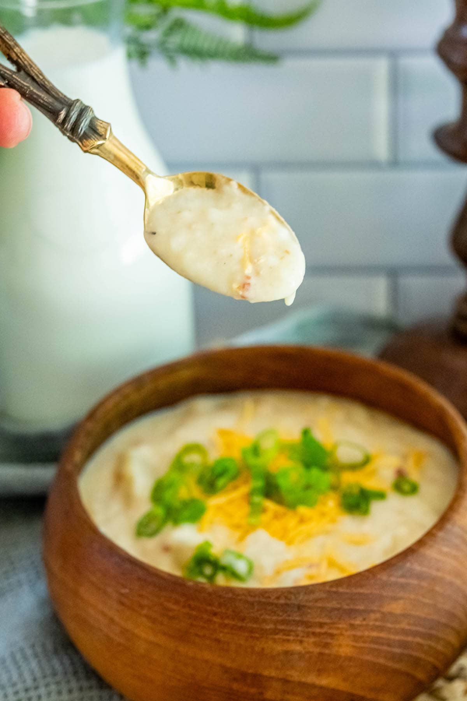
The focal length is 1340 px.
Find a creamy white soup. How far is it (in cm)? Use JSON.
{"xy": [267, 487], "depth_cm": 45.7}
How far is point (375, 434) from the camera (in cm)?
49.2
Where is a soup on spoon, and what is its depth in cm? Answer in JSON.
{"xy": [223, 238], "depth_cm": 38.5}
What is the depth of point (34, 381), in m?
0.51
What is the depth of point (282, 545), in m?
0.43
